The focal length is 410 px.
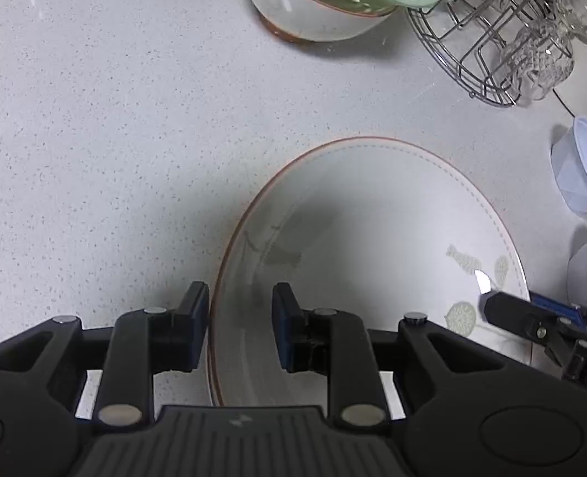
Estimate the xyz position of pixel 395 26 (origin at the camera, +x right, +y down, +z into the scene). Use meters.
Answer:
(0.098, -0.188, 0.333)

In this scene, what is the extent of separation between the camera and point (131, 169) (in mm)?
203

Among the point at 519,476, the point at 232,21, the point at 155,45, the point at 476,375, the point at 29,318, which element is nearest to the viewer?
the point at 519,476

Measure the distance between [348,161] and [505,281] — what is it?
11.4cm

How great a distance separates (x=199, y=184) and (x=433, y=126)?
19.6 cm

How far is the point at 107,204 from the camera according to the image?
0.193 meters

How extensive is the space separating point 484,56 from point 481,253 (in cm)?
27.8

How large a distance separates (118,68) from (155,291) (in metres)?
0.133

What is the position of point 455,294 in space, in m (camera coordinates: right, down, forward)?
(0.092, 0.033, 0.222)

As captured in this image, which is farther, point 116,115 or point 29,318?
point 116,115

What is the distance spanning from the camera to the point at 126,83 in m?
0.214

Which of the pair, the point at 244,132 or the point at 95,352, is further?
the point at 244,132

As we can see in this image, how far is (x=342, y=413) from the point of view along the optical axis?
0.066 m

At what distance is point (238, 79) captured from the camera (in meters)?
0.246

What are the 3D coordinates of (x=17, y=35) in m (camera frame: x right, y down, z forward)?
(-0.169, -0.123, 0.191)

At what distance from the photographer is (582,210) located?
36.8 centimetres

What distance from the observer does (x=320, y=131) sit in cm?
26.0

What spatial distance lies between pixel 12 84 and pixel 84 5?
0.254 feet

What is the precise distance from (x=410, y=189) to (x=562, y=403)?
0.162 m

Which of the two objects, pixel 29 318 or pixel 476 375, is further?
pixel 29 318

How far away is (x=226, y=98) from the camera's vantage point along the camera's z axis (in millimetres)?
238

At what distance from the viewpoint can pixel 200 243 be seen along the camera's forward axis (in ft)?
0.683

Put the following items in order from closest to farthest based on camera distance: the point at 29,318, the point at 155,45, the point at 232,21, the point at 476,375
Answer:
the point at 476,375 → the point at 29,318 → the point at 155,45 → the point at 232,21
